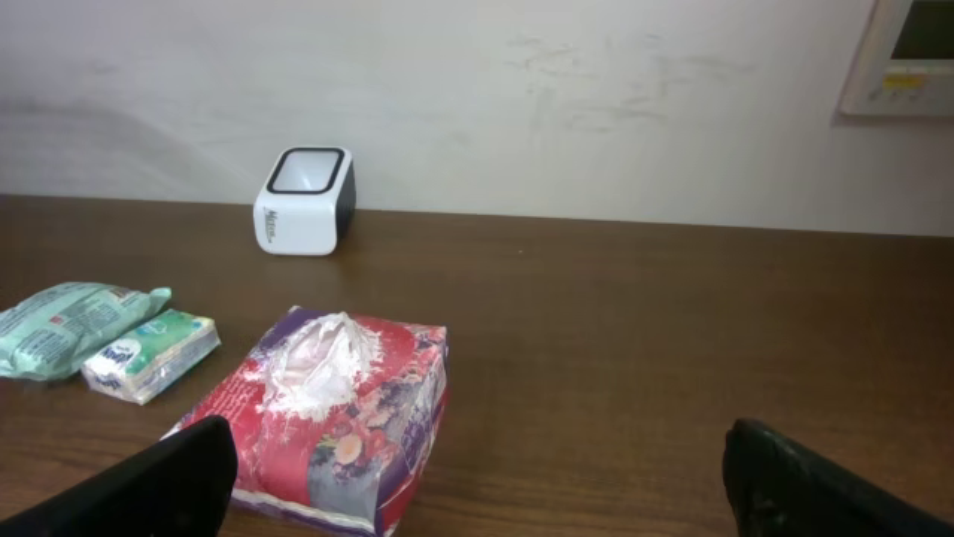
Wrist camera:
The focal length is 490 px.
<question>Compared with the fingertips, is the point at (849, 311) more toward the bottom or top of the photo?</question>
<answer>top</answer>
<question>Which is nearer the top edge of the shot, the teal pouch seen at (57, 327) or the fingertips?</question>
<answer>the teal pouch seen at (57, 327)</answer>
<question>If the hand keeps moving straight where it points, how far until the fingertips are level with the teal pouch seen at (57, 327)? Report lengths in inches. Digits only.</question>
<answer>8.6</answer>
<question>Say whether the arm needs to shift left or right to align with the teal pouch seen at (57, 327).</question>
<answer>left</answer>
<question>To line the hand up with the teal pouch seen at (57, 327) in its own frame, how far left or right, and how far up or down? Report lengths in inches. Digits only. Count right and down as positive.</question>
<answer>[-11.7, 4.3]</answer>
